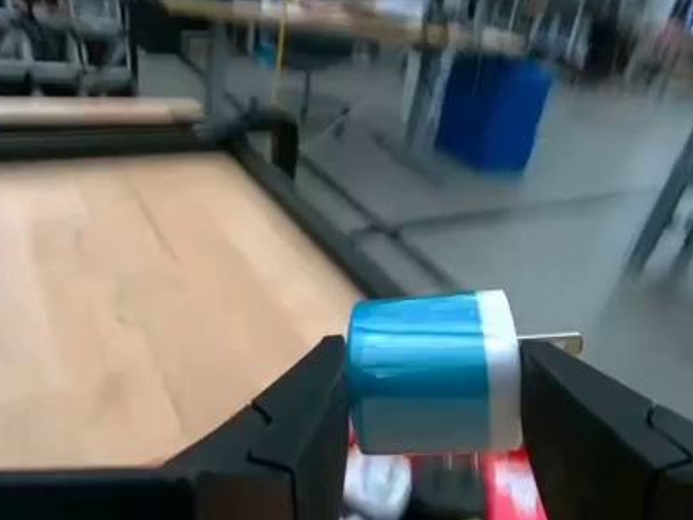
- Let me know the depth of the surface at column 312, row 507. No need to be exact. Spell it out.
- Seven centimetres
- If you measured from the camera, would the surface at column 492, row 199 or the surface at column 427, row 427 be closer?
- The surface at column 427, row 427
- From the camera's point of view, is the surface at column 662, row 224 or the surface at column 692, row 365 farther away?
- The surface at column 662, row 224
